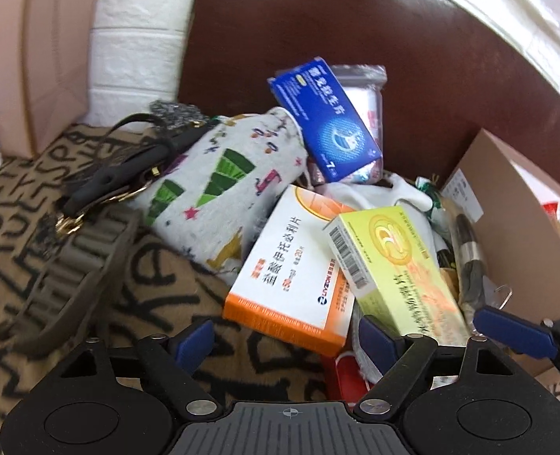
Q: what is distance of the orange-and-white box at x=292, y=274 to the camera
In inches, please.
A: 6.5in
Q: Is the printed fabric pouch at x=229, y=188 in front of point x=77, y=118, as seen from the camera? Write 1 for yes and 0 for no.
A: 1
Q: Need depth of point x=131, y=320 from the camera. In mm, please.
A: 152mm
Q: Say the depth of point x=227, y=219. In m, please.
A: 0.181m
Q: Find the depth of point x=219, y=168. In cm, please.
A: 18.6cm
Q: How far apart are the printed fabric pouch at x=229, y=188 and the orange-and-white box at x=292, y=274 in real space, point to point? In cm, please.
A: 6.7cm
